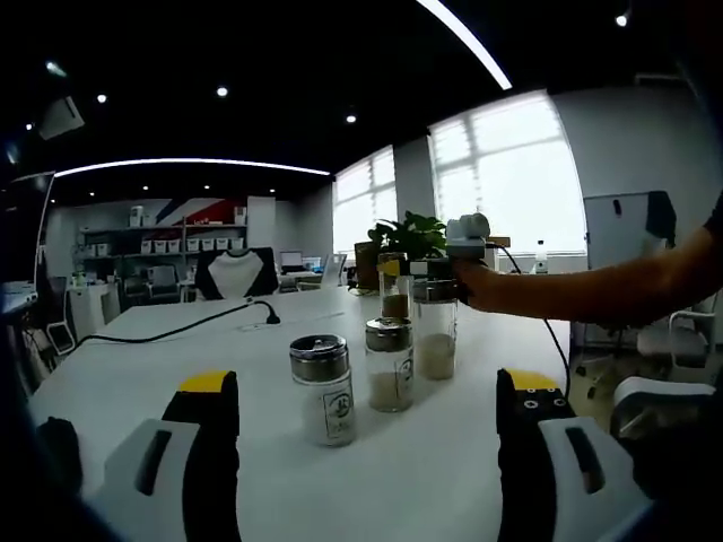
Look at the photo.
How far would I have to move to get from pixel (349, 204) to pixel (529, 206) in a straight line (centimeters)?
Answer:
About 296.6 centimeters.
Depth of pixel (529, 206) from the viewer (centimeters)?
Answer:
188.0 centimeters, roughly.
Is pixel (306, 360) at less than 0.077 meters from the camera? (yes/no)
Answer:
no
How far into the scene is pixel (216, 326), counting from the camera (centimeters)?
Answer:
Roughly 50.2 centimeters.
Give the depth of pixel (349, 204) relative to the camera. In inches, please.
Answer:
Pixel (349, 204) sits about 161.0 inches away.
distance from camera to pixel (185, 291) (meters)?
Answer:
It's roughly 2.415 meters from the lens.
